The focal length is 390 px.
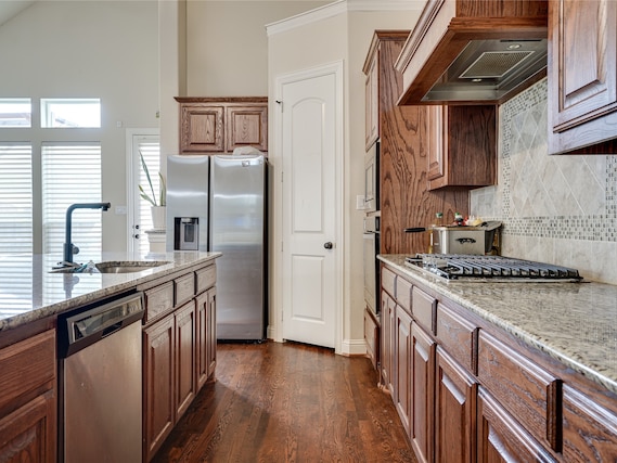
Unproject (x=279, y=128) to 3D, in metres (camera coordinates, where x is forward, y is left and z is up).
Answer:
(3.75, 0.28, 1.00)

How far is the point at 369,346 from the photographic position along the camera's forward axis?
3.02m

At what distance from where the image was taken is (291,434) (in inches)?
80.8

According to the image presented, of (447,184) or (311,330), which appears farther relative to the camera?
(311,330)

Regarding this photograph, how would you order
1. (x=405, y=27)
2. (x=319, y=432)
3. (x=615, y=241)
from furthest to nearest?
(x=405, y=27) > (x=319, y=432) > (x=615, y=241)

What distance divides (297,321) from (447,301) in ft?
8.25

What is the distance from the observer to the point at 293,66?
3.68m

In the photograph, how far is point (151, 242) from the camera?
4145 mm

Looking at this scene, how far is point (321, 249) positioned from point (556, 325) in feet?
8.99

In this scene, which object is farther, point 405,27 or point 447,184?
point 405,27

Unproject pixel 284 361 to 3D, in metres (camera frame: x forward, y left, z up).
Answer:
(3.17, 0.19, -1.06)

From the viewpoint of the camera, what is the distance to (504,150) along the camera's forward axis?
212cm

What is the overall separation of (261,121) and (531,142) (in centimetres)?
299

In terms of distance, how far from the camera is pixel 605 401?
1.83 ft

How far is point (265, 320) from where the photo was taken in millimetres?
3812

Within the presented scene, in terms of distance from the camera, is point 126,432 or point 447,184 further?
point 447,184

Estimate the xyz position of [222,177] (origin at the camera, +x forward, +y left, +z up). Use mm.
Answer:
(3752, 828, 524)

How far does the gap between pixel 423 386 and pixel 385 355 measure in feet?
2.82

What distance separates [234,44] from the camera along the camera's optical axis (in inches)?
176

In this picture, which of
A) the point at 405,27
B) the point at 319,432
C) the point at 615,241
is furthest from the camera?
the point at 405,27

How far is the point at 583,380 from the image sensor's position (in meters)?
0.61

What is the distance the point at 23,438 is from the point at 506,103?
7.90 feet

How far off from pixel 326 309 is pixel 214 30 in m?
3.39
